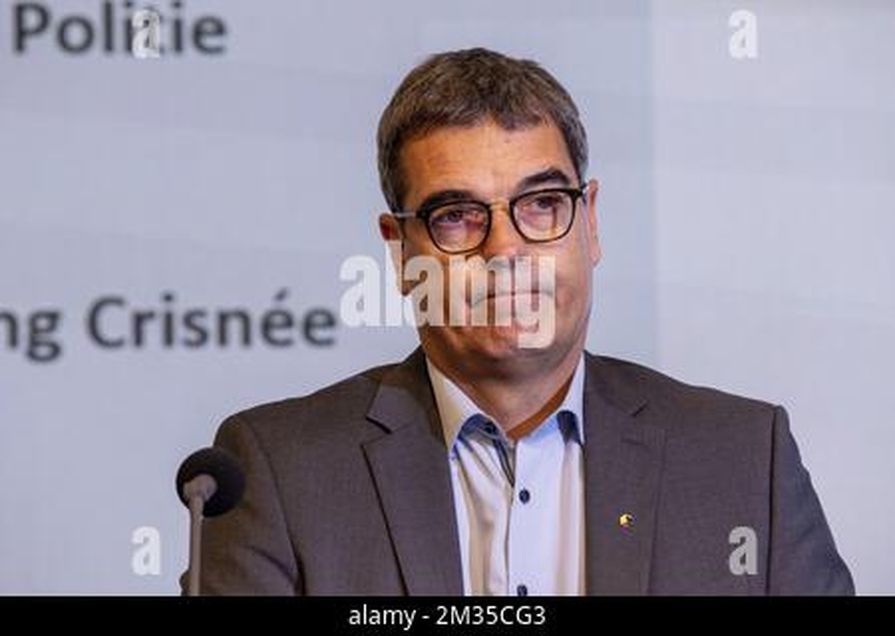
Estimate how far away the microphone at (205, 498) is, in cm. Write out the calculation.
Edges: (198, 449), (198, 595)
Real size parallel to the image plane ≈ 18.7 cm
Size in the image = 595 - 449 = 146 px
Focal length ≈ 3240 px
Distance from the camera = focal length * real size / size in the image = 3240 * 18.7 / 146 = 415.0 cm
